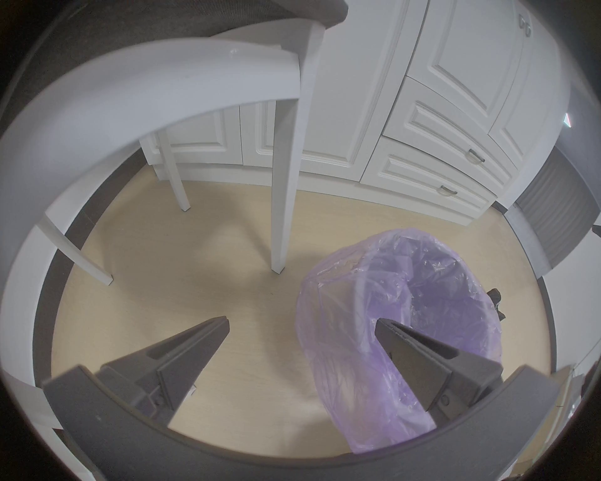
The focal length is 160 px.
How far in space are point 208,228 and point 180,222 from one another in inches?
3.99

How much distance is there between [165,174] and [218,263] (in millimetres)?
475

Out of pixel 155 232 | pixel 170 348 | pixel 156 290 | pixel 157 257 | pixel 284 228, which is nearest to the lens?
pixel 170 348

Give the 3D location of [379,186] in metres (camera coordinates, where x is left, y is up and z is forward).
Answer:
(-0.290, 0.199, 0.540)

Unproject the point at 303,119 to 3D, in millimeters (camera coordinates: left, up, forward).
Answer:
(-3, 115, 131)

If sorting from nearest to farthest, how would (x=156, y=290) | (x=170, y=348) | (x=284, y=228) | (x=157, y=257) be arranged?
(x=170, y=348), (x=284, y=228), (x=156, y=290), (x=157, y=257)

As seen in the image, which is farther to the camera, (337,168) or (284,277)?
(337,168)

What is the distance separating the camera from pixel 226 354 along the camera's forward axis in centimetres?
26.6

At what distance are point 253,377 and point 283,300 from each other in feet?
0.569

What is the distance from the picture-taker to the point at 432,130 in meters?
0.340

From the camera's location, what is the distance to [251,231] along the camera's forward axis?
445 millimetres

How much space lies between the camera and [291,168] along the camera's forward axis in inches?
6.63

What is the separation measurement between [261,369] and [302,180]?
552 mm

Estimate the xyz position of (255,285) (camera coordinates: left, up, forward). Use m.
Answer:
(0.103, -0.102, 0.362)

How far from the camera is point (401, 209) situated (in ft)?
2.058

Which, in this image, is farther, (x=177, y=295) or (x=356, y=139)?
(x=356, y=139)

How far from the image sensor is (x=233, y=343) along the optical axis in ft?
0.924

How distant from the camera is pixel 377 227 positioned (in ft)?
1.764

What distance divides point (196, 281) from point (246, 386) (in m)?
0.256

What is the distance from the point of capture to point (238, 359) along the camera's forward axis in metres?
0.265

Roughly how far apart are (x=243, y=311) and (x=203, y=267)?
15.0cm

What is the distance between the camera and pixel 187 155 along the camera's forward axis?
0.438 m

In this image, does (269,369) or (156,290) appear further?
(156,290)
